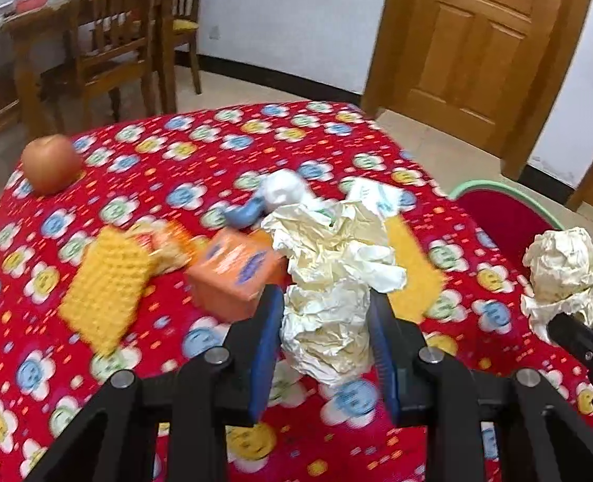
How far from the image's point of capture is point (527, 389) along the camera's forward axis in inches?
2.16

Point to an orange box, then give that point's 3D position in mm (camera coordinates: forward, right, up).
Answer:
(235, 271), at (201, -38, -20)

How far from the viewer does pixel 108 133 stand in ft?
1.263

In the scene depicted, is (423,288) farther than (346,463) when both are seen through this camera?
Yes

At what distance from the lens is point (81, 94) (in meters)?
0.891

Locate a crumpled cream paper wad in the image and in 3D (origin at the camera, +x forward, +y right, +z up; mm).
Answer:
(333,279), at (119, 13, -14)

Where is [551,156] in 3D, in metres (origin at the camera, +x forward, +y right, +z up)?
(1.273, 1.329, 0.416)

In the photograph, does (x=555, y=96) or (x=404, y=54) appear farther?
(x=404, y=54)

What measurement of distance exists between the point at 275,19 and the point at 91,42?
114.6 cm

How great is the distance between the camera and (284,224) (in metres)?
0.135

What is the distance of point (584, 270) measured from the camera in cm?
12.8

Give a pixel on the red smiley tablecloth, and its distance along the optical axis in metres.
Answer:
(156, 347), 0.205 metres

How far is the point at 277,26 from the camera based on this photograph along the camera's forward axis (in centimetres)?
161.4

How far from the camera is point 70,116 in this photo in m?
1.277

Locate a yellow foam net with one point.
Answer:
(109, 287)

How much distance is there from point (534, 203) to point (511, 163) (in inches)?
52.01

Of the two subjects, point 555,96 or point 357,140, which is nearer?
point 357,140

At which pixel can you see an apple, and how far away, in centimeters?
(51, 164), 27.6 centimeters

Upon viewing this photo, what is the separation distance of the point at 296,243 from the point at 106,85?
1.248 metres

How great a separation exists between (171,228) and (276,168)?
0.469 feet

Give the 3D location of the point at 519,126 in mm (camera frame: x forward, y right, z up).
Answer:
(1376, 1209, 603)

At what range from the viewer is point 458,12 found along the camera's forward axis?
1.246 meters
